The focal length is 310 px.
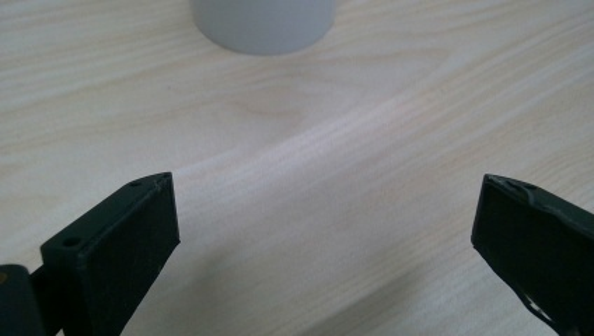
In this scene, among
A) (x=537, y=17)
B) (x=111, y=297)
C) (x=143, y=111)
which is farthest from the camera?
(x=537, y=17)

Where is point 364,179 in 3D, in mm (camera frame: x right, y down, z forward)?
(29, 5, 130)

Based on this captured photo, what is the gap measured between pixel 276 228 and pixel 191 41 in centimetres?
11.2

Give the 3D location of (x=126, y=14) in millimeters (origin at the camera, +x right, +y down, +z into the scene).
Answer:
(-95, -86, 169)

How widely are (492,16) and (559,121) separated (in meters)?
0.080

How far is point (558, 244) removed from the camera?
0.207ft

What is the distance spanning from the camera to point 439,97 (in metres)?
0.153

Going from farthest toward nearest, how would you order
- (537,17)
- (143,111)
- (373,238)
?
1. (537,17)
2. (143,111)
3. (373,238)

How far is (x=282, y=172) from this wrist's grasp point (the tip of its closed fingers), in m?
0.023

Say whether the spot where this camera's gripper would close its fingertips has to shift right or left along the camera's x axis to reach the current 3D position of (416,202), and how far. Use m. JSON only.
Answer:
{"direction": "right", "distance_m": 0.040}

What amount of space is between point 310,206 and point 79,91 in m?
0.122

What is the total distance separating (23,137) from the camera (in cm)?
13.0

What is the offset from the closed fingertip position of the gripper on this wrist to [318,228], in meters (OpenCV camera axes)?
(-0.001, 0.016, 0.005)

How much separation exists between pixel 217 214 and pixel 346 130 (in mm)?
68

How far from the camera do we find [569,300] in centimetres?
6.2

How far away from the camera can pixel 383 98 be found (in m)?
0.151

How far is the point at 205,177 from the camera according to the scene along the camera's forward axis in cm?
12.6

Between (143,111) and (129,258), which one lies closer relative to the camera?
(129,258)

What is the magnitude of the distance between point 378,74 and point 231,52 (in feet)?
0.256

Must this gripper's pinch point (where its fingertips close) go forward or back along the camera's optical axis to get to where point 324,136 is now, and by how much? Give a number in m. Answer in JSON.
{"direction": "forward", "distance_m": 0.025}

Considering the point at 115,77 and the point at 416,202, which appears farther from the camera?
the point at 115,77

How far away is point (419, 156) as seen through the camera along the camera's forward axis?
137 mm

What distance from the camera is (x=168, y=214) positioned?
80mm

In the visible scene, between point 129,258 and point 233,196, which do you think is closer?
point 129,258

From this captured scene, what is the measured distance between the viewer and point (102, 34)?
161mm

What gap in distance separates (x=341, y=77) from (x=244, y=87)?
49mm

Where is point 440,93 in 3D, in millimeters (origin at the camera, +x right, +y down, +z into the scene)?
(73, -38, 155)
